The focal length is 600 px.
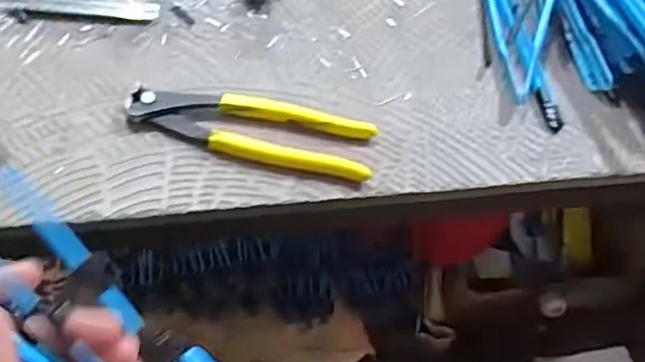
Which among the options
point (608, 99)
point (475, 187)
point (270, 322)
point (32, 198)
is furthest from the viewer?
point (270, 322)

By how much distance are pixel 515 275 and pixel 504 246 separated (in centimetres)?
5.2

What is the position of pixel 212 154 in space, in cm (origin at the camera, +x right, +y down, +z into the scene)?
(-7.4, -1.8, 39.2)

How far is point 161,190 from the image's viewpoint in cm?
37.4

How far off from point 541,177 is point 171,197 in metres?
0.25

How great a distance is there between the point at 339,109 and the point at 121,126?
0.500 ft

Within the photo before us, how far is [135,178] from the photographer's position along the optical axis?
0.38 meters

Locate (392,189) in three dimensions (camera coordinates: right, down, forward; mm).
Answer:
(43, 5, 402)

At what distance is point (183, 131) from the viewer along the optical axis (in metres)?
0.40

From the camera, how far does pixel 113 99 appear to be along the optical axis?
404mm

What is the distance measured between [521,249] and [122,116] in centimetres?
82.2

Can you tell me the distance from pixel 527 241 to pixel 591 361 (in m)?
0.23

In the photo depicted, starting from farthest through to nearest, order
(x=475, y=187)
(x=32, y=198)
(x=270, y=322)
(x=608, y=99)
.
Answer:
(x=270, y=322)
(x=608, y=99)
(x=475, y=187)
(x=32, y=198)

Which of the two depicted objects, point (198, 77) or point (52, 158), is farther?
point (198, 77)

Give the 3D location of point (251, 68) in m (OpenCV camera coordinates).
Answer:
(-0.054, -0.084, 0.443)

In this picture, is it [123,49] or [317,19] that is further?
[317,19]

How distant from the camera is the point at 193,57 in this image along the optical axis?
43.9 centimetres

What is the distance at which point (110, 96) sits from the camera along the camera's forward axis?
40.5 centimetres

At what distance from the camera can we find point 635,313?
3.444ft

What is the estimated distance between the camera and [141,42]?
17.24 inches

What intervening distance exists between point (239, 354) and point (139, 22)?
597 mm

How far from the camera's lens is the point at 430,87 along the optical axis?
18.04 inches
